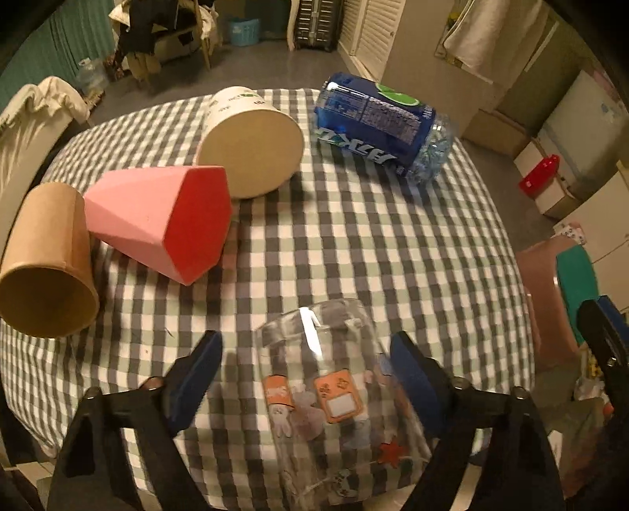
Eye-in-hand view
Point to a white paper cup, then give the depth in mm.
column 252, row 142, 128mm
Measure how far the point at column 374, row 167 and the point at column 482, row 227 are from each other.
122mm
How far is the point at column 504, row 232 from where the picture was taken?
189mm
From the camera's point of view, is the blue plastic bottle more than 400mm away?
no
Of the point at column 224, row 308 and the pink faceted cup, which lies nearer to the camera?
the pink faceted cup
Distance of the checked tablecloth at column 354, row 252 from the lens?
163mm
